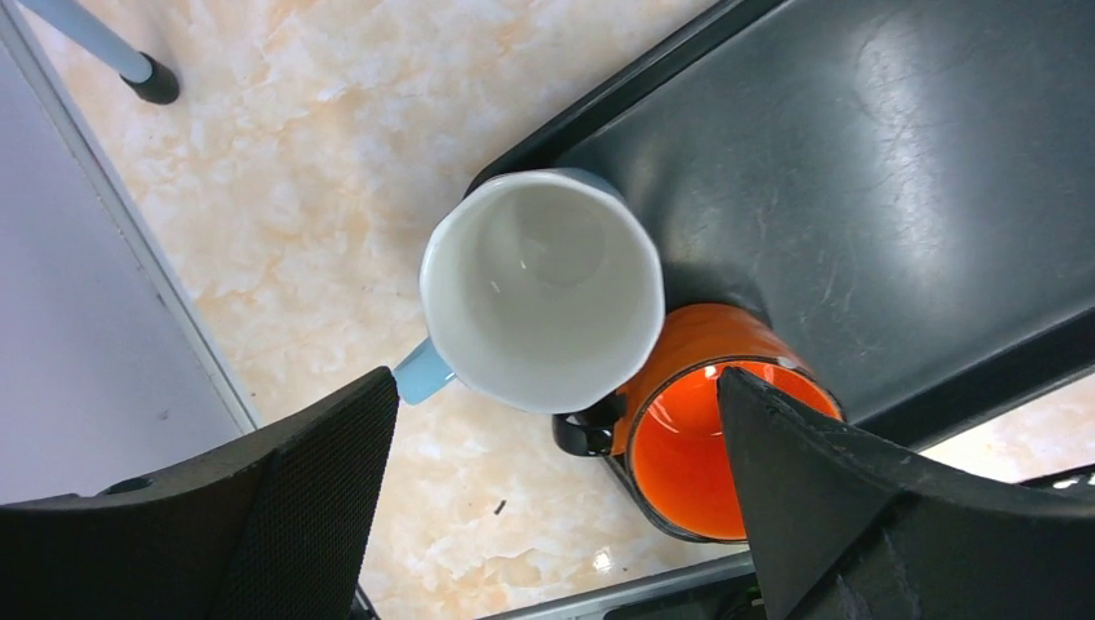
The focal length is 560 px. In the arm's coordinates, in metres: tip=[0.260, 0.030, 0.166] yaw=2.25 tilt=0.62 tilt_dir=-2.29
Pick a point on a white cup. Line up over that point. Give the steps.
White cup: at (541, 268)
Spot straight below the gripper: (589, 279)
Error right in the image ≈ -0.025 m
Error up in the image ≈ 0.004 m
Image right, in the arm's axes = (cos(yaw), sin(yaw)) = (cos(2.25), sin(2.25)) = (-0.628, 0.778)
Image up, in the arm's axes = (-sin(yaw), cos(yaw)) = (-0.778, -0.628)
Move = error right × image right + error up × image up = -0.025 × (-0.628, 0.778) + 0.004 × (-0.778, -0.628) = (0.013, -0.022) m
Target = tip + move = (0.260, 0.030) + (0.013, -0.022) = (0.273, 0.008) m
Distance to move = √(0.013² + (-0.022)²) = 0.026 m
Lined up to begin with (within 0.02 m)? 0.026 ≥ 0.02, so no
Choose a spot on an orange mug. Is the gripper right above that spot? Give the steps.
Orange mug: at (610, 432)
Spot straight below the gripper: (589, 279)
Error right in the image ≈ 0.014 m
Error up in the image ≈ -0.056 m
Image right, in the arm's axes = (cos(yaw), sin(yaw)) = (cos(2.25), sin(2.25)) = (-0.628, 0.778)
Image up, in the arm's axes = (-sin(yaw), cos(yaw)) = (-0.778, -0.628)
Move = error right × image right + error up × image up = 0.014 × (-0.628, 0.778) + (-0.056) × (-0.778, -0.628) = (0.035, 0.046) m
Target = tip + move = (0.260, 0.030) + (0.035, 0.046) = (0.295, 0.076) m
Distance to move = √(0.035² + 0.046²) = 0.058 m
Lined up (within 0.02 m)? 0.058 ≥ 0.02, so no
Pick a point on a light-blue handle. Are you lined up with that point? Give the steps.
Light-blue handle: at (424, 373)
Spot straight below the gripper: (589, 279)
Error right in the image ≈ -0.056 m
Error up in the image ≈ -0.020 m
Image right, in the arm's axes = (cos(yaw), sin(yaw)) = (cos(2.25), sin(2.25)) = (-0.628, 0.778)
Image up, in the arm's axes = (-sin(yaw), cos(yaw)) = (-0.778, -0.628)
Move = error right × image right + error up × image up = -0.056 × (-0.628, 0.778) + (-0.020) × (-0.778, -0.628) = (0.051, -0.031) m
Target = tip + move = (0.260, 0.030) + (0.051, -0.031) = (0.311, -0.001) m
Distance to move = √(0.051² + (-0.031)²) = 0.060 m
Lined up (within 0.02 m)? 0.060 ≥ 0.02, so no
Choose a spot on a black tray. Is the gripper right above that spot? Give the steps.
Black tray: at (842, 145)
Spot straight below the gripper: (589, 279)
Error right in the image ≈ 0.119 m
Error up in the image ≈ 0.066 m
Image right, in the arm's axes = (cos(yaw), sin(yaw)) = (cos(2.25), sin(2.25)) = (-0.628, 0.778)
Image up, in the arm's axes = (-sin(yaw), cos(yaw)) = (-0.778, -0.628)
Move = error right × image right + error up × image up = 0.119 × (-0.628, 0.778) + 0.066 × (-0.778, -0.628) = (-0.126, 0.051) m
Target = tip + move = (0.260, 0.030) + (-0.126, 0.051) = (0.134, 0.081) m
Distance to move = √((-0.126)² + 0.051²) = 0.136 m
Lined up (within 0.02 m)? 0.136 ≥ 0.02, so no
